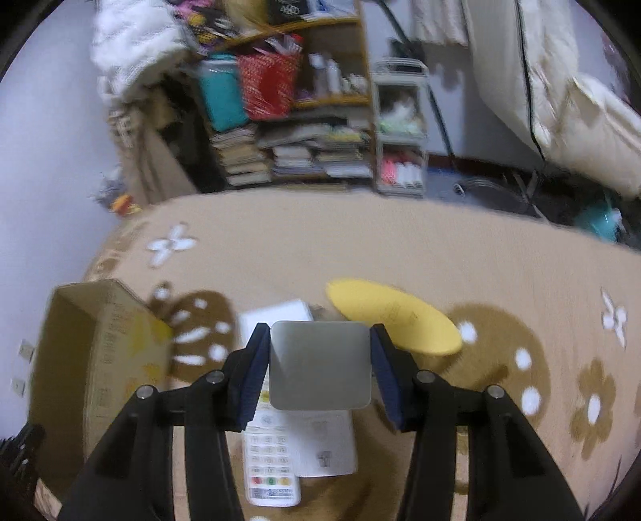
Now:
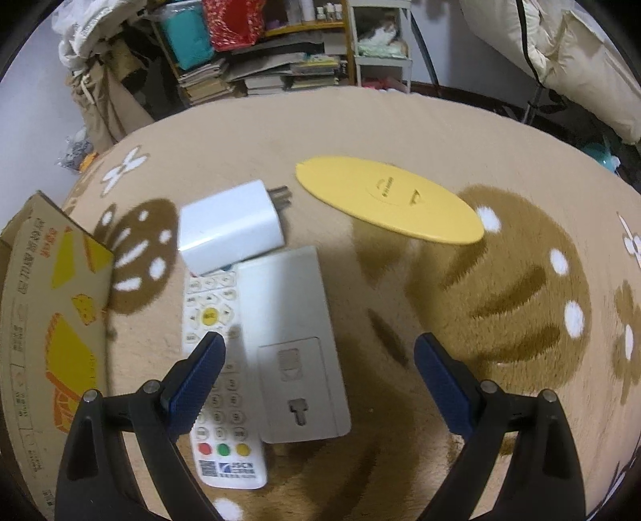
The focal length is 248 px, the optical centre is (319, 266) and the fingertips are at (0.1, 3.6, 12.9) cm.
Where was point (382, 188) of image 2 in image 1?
[389, 311]
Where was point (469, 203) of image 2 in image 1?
[453, 320]
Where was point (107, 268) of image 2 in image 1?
[168, 342]
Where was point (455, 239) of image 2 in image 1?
[438, 351]
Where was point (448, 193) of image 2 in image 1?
[438, 313]
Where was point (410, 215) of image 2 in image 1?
[408, 333]
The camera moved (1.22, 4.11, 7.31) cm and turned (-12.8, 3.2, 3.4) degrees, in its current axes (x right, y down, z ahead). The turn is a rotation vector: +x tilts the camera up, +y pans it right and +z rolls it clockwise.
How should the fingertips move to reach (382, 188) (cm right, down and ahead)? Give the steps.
Match in image 1: (389, 311)
Lens distortion: too large to triangulate
Depth by eye ≈ 15.7 cm
Right of the camera ≈ 4.3 cm
Down from the camera ≈ -5.2 cm
Offset = (right, down, depth) − fingertips = (4.3, -5.2, 15.7) − (0.1, 3.6, 12.9) = (4.2, -8.8, 2.8) cm
If I closed now, would that point be between the fingertips? no
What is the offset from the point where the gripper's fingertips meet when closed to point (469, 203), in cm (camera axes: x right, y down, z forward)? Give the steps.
Match in image 1: (453, 320)
Lens distortion: too large to triangulate
Depth by eye ≈ 15.0 cm
Right of the camera ≈ 10.8 cm
Down from the camera ≈ -4.5 cm
Offset = (right, down, depth) − fingertips = (10.8, -4.5, 15.0) − (0.1, 3.6, 12.9) = (10.7, -8.1, 2.1) cm
If I closed now, would that point be between the fingertips? no
